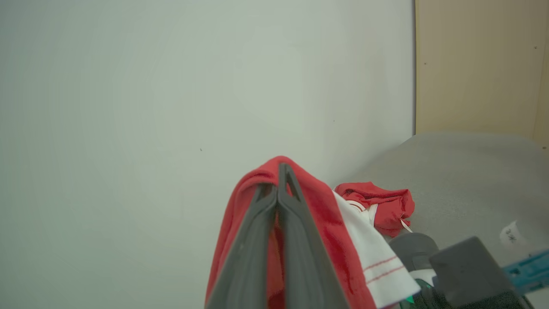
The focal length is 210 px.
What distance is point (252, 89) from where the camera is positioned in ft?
2.063

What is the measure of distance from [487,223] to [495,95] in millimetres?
862

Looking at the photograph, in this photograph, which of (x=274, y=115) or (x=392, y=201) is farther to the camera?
(x=274, y=115)

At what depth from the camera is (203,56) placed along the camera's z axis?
0.524 m

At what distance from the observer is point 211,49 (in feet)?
1.751

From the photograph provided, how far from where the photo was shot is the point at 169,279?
1.749 ft

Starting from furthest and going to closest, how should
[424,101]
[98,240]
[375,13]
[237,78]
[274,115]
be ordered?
1. [424,101]
2. [375,13]
3. [274,115]
4. [237,78]
5. [98,240]

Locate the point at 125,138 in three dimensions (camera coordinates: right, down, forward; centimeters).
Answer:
(-33.3, -5.3, 44.3)

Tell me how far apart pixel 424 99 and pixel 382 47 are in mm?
430

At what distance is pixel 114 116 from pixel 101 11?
0.207m

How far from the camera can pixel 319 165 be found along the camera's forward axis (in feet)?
2.838

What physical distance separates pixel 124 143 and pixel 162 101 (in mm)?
126

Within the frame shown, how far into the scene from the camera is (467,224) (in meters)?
0.461

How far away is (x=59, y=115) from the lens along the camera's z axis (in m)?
0.368

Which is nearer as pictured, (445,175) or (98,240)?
(98,240)

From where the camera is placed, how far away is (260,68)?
2.083ft

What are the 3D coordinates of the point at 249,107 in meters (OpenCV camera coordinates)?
(-0.084, -0.169, 0.629)

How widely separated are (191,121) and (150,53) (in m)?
0.172

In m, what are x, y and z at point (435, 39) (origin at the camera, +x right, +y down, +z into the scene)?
(0.855, -0.669, 1.076)

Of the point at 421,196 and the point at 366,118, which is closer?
the point at 421,196

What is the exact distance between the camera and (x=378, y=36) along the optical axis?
1.036m

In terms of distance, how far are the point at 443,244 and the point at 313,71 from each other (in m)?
0.663

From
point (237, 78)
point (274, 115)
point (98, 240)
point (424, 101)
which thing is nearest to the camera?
point (98, 240)
